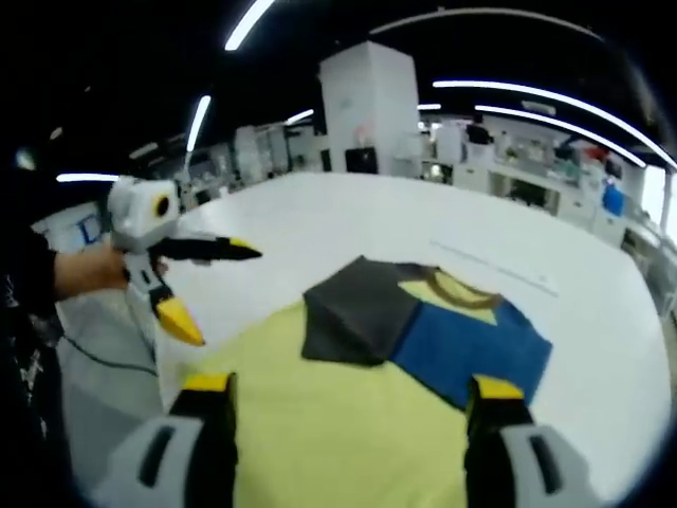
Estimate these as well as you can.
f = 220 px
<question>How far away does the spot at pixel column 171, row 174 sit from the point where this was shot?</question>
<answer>384.0 centimetres.</answer>
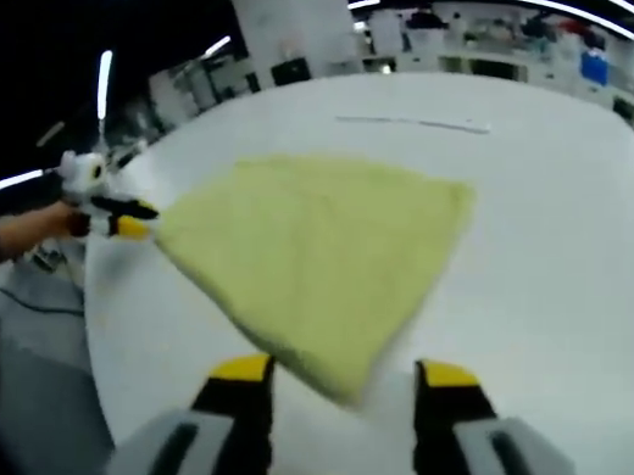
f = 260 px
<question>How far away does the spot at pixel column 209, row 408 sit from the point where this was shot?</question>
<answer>6.6 centimetres.</answer>
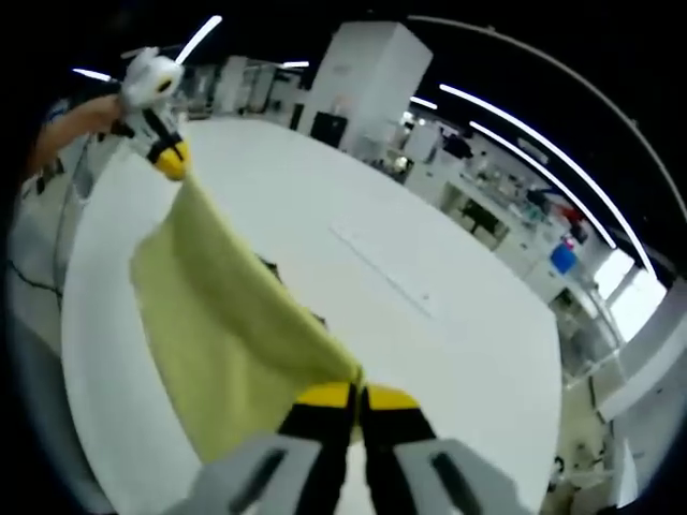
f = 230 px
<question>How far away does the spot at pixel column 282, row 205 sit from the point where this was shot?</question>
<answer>49.1 centimetres.</answer>
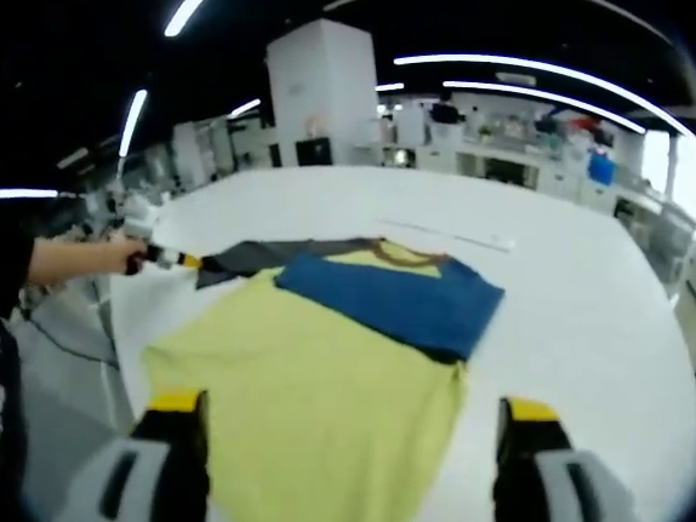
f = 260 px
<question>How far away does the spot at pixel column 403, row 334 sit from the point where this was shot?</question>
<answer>26.0 centimetres.</answer>
